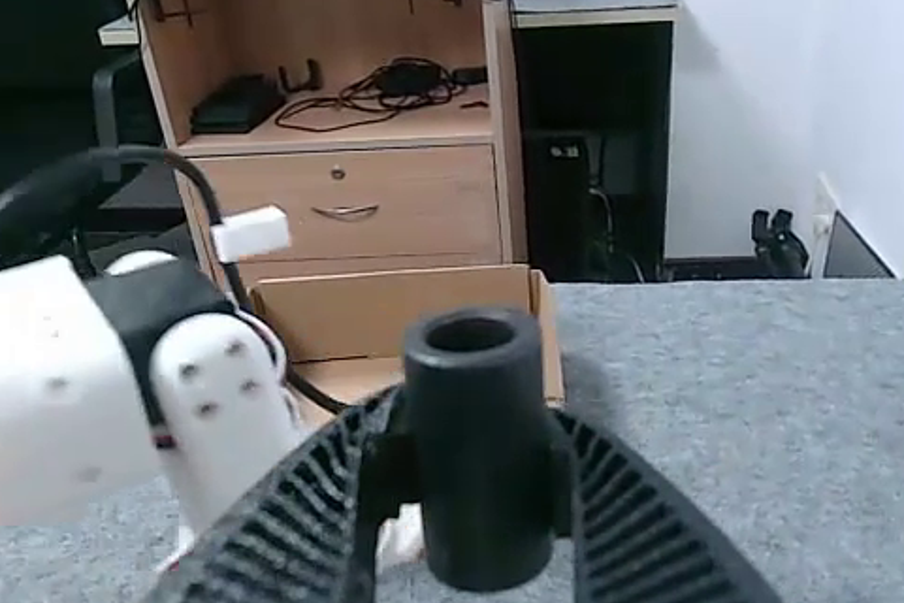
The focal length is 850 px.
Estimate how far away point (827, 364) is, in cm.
53.4
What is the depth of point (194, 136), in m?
1.294
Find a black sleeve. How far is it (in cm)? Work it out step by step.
Location: (473, 443)
Opposite edges: (416, 462), (559, 436)
Size in the image = sqrt((559 - 416)^2 + (462 - 436)^2) = 145 px
Real size ≈ 2.1 cm
Distance from the camera = focal length * real size / size in the image = 850 * 2.1 / 145 = 12.3 cm
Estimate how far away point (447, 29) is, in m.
1.379
